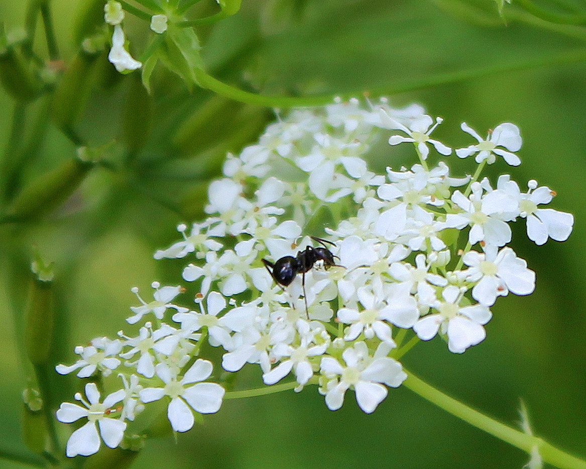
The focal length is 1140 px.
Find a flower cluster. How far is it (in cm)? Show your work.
Position in the image: (327, 282)
Edges: (60, 409), (517, 163)
Size in the image = √((517 − 60)² + (409 − 163)²) = 519 px
Actual size ≈ 3.6 cm
Depth = focal length × actual size ÷ size in the image = 1140 × 3.6 ÷ 519 = 7.9 cm
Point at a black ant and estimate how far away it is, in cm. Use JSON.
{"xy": [301, 265], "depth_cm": 7.9}
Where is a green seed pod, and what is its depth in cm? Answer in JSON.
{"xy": [39, 321], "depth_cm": 8.3}
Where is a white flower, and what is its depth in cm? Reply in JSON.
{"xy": [186, 394], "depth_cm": 7.6}
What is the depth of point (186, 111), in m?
0.098
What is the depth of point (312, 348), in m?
0.073
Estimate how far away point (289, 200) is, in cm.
8.8
